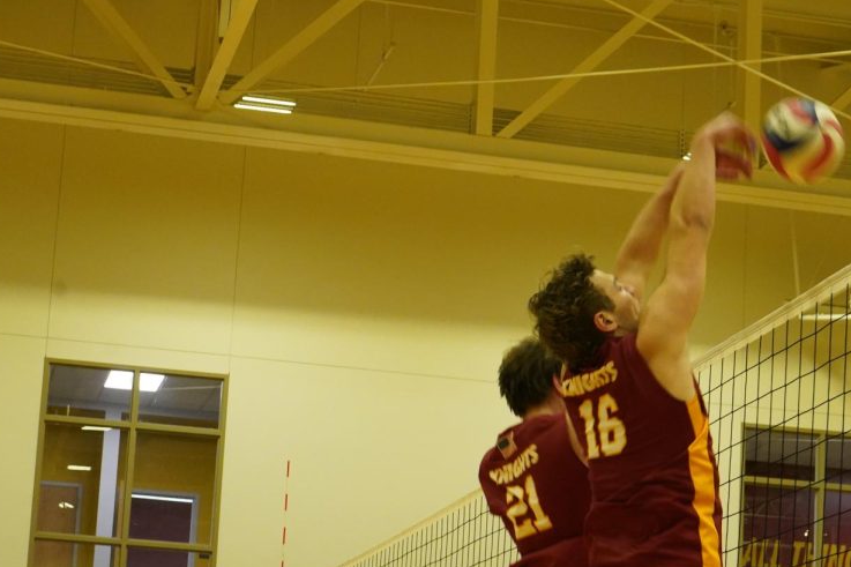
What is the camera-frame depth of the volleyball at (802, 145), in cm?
488.7
